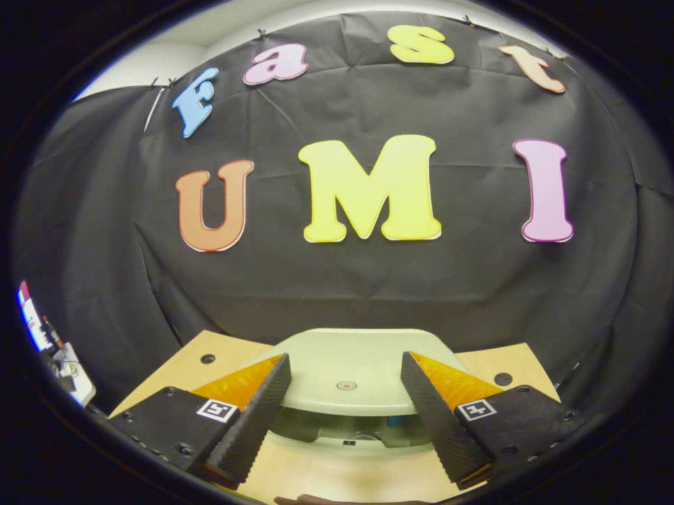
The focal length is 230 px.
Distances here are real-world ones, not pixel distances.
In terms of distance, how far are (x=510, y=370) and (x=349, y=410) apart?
596mm

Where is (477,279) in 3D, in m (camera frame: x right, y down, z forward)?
(0.354, 0.075, 0.481)

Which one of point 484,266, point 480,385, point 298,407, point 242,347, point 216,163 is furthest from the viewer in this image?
point 242,347

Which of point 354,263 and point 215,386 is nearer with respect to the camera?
point 215,386

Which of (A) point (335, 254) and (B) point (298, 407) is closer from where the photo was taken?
(B) point (298, 407)

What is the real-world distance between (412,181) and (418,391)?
1.637 ft

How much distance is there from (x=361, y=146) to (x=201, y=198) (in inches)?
20.32

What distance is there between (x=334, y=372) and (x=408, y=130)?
0.57 meters

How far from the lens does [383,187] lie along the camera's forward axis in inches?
20.13

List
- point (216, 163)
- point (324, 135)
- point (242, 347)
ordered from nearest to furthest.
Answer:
point (324, 135) → point (216, 163) → point (242, 347)

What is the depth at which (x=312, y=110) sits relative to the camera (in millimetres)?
496

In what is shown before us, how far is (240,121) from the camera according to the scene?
1.765 feet

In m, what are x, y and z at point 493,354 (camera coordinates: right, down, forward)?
(0.458, 0.340, 0.473)

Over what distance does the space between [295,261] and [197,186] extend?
0.44 m

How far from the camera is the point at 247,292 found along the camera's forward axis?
0.64m

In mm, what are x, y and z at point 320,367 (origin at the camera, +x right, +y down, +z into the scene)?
(-16, 113, 171)

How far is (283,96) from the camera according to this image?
494 millimetres

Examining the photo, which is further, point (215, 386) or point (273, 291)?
point (273, 291)

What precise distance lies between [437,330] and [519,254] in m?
0.33

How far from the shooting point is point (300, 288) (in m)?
0.61

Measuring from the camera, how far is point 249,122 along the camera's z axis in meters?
0.54

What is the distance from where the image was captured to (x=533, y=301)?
1.409ft

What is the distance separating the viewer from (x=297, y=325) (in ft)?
2.11
